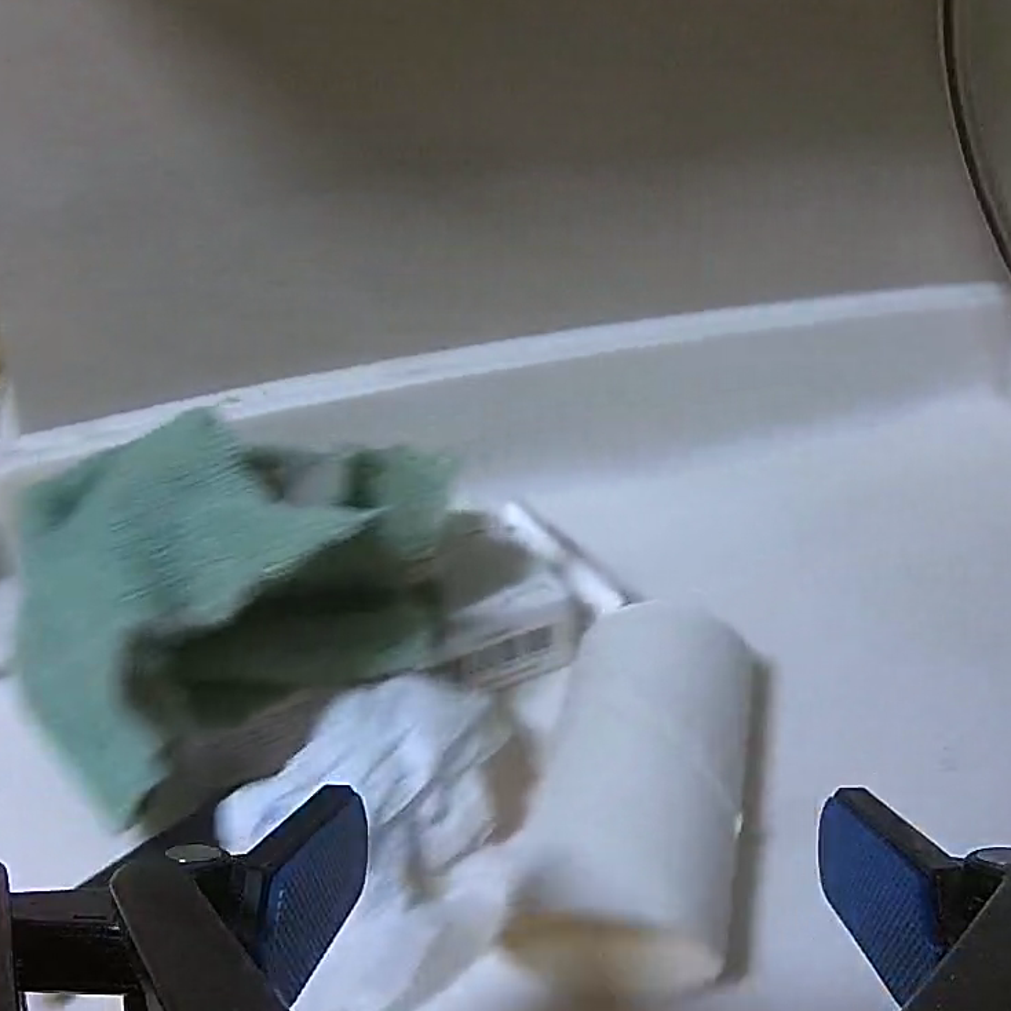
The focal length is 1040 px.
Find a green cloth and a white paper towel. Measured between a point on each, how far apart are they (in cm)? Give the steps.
Green cloth: pixel (199, 579), depth ~ 20.5 cm
White paper towel: pixel (628, 846), depth ~ 22.3 cm
Difference in the image plane ~ 10.8 cm
Depth difference = 22.3 - 20.5 = 1.8 cm
Distance = sqrt(difference in the image plane**2 + depth difference**2) = sqrt(10.8**2 + 1.8**2) = 10.9 cm
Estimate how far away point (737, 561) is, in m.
0.36
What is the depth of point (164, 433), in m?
0.24
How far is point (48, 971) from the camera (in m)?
0.08
